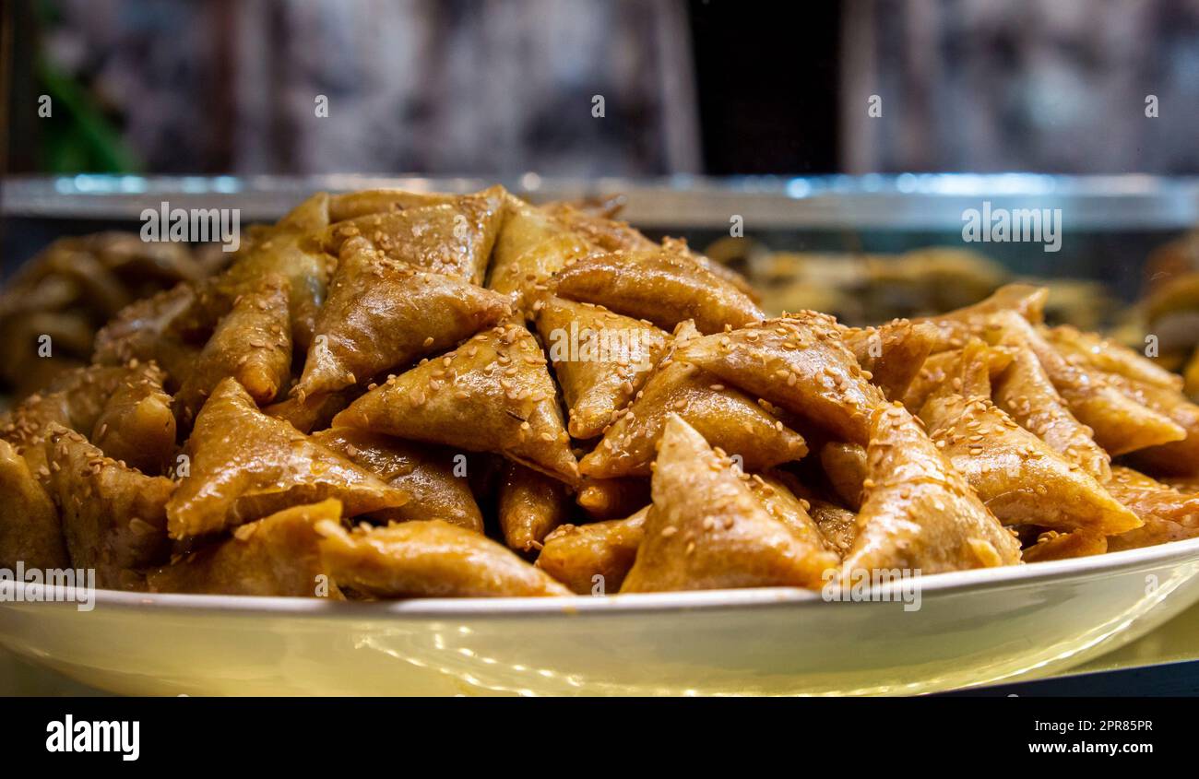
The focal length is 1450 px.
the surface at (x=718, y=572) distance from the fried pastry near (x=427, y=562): 8.2 cm
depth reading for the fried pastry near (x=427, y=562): 40.2 cm
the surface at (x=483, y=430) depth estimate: 46.1 cm
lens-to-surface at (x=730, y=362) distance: 46.1 cm
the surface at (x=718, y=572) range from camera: 40.7 cm
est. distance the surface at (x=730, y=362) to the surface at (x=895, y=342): 6.9 cm
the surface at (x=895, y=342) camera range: 49.6 cm
